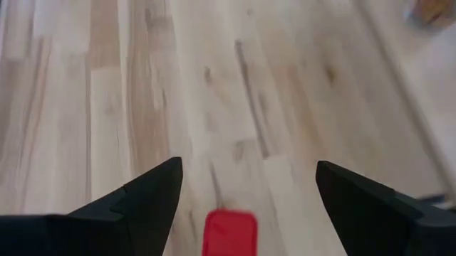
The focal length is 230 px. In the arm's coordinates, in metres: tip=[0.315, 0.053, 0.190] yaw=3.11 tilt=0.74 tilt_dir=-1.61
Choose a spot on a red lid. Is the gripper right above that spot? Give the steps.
Red lid: at (231, 227)
Spot straight below the gripper: (235, 202)
Offset right in the picture ≈ -0.006 m
Offset up in the picture ≈ -0.027 m
Picture right, in the arm's axes = (cos(yaw), sin(yaw)) = (cos(3.11), sin(3.11)) = (-1.000, 0.032)
Picture up, in the arm's axes = (-sin(yaw), cos(yaw)) = (-0.032, -1.000)
Move = offset right · picture right + offset up · picture up = -0.006 · (-1.000, 0.032) + (-0.027) · (-0.032, -1.000) = (0.007, 0.027) m
Target = tip + move = (0.315, 0.053) + (0.007, 0.027) = (0.322, 0.080) m
Length of the move = √(0.007² + 0.027²) = 0.028 m
Lined up (within 0.02 m)? 0.028 ≥ 0.02, so no
